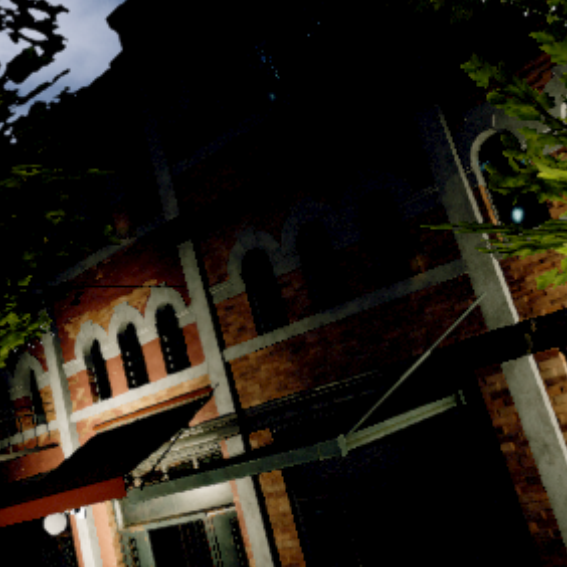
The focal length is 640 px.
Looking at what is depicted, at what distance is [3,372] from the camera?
43.3 ft

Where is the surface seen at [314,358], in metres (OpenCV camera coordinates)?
(0.40, 0.93, 8.19)

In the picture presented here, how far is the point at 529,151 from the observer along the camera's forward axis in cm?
295

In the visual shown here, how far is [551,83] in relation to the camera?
20.8ft

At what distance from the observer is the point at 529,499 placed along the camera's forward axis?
21.8 ft

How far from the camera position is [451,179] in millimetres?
6824

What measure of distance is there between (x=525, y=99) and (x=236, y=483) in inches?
281

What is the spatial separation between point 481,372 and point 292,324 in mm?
2461

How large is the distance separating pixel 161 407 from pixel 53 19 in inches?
302

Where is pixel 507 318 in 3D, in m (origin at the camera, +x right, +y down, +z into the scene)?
(2.27, 0.34, 6.49)

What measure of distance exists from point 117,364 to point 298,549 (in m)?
4.56

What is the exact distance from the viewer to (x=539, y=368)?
6472mm

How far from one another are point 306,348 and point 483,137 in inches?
132

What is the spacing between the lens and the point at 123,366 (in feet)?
36.2

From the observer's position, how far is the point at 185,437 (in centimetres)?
1008

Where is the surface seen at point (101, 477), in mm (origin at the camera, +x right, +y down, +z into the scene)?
(-2363, 2503, 8568)

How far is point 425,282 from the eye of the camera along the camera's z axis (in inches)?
284

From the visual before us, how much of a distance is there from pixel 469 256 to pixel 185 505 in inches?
251
